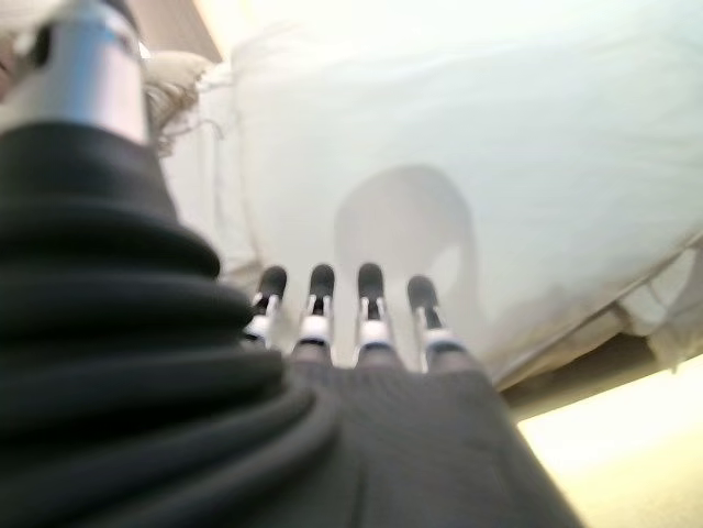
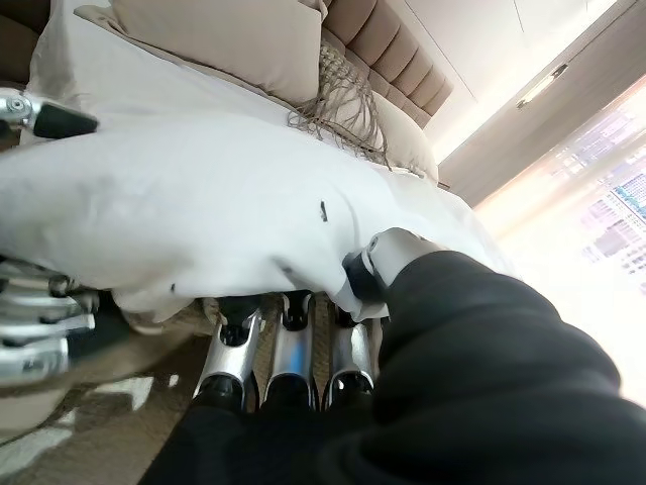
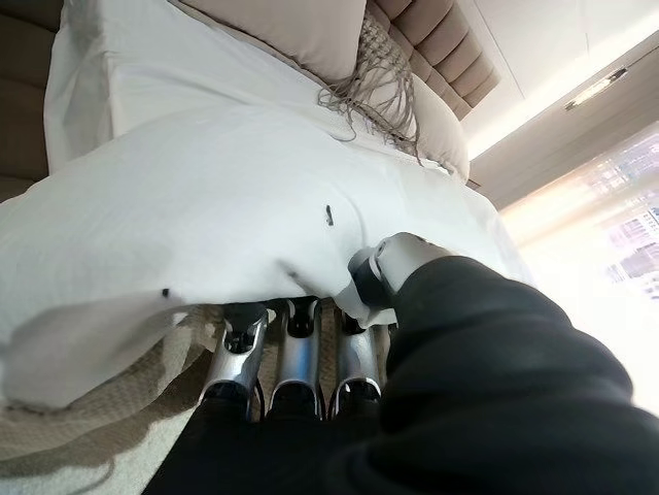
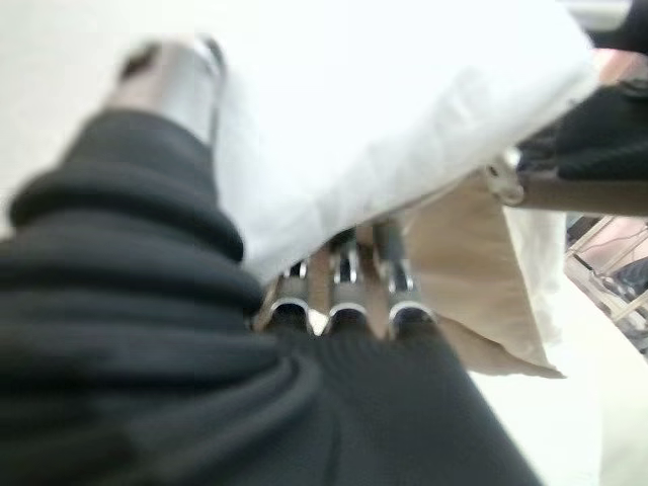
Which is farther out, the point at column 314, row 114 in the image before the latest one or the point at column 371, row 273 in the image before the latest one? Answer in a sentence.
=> Of the point at column 314, row 114 in the image before the latest one and the point at column 371, row 273 in the image before the latest one, the one with the larger depth is the point at column 314, row 114 in the image before the latest one.
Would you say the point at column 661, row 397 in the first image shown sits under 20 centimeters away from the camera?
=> no
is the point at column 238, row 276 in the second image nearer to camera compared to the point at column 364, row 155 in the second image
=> yes
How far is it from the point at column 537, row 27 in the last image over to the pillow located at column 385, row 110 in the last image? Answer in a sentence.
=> Measured point to point, the point at column 537, row 27 in the last image and the pillow located at column 385, row 110 in the last image are 7.3 centimeters apart.
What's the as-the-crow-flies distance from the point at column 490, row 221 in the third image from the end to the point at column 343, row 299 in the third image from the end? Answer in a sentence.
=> The estimated distance from the point at column 343, row 299 in the third image from the end to the point at column 490, row 221 in the third image from the end is 313.8 centimeters.
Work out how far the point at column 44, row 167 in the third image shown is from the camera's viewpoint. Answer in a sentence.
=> From the lens, the point at column 44, row 167 in the third image shown is about 45.7 centimeters away.
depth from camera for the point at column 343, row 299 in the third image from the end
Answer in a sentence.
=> The distance from the camera to the point at column 343, row 299 in the third image from the end is 9.7 centimeters.
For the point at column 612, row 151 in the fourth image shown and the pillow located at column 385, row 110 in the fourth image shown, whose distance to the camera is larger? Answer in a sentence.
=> Of the point at column 612, row 151 in the fourth image shown and the pillow located at column 385, row 110 in the fourth image shown, the more distant from the viewpoint is the point at column 612, row 151 in the fourth image shown.
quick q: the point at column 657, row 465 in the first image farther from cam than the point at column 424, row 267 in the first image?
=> yes
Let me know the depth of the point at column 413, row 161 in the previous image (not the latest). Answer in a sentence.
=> The point at column 413, row 161 in the previous image (not the latest) appears at a camera distance of 127.2 centimeters.
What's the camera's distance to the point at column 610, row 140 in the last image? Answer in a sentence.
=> From where the picture was taken, the point at column 610, row 140 in the last image is about 13.8 centimeters away.
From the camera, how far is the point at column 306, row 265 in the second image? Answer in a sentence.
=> From the lens, the point at column 306, row 265 in the second image is about 8.4 centimeters away.
